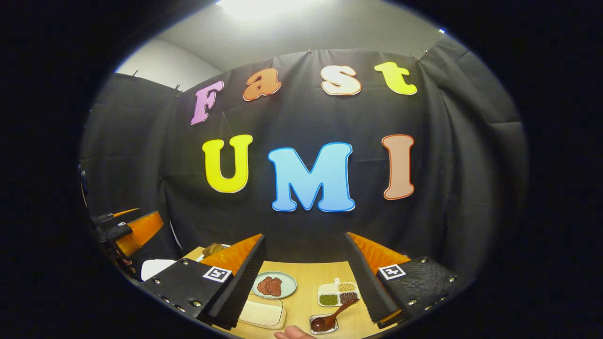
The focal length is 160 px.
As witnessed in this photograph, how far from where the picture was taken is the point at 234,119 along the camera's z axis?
64.4 centimetres

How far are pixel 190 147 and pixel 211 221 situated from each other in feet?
1.563

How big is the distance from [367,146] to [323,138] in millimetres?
177

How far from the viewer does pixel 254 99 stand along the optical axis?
0.637 meters

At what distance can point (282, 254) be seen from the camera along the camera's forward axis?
0.614 m

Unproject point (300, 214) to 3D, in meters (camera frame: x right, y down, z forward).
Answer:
(-0.007, 0.194, 0.590)

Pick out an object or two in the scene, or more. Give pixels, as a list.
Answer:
- wooden spoon (332, 318)
- counter (301, 301)

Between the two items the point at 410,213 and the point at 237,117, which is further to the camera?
the point at 237,117

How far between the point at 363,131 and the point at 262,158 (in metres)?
0.438

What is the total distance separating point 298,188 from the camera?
0.585 meters

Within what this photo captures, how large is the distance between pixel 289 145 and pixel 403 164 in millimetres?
473

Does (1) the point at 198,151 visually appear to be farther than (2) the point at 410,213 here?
Yes

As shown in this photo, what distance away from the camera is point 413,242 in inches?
19.97

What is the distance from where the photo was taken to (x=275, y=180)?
1.995ft

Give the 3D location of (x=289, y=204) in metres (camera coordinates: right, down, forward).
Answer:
(-0.053, 0.146, 0.594)

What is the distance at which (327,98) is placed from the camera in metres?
0.579

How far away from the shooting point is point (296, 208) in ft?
1.941
